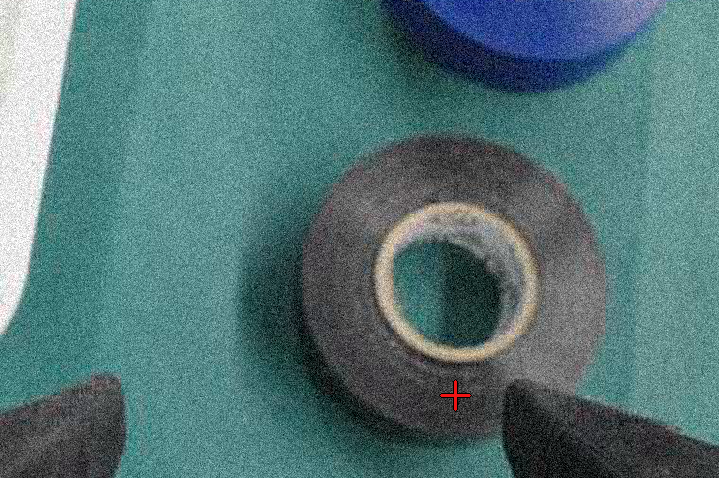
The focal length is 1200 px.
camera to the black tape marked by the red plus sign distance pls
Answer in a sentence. The z-distance from the camera to the black tape marked by the red plus sign is 264 millimetres.
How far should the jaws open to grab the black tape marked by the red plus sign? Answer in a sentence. From the image, the width of the black tape marked by the red plus sign is estimated at 70 millimetres.
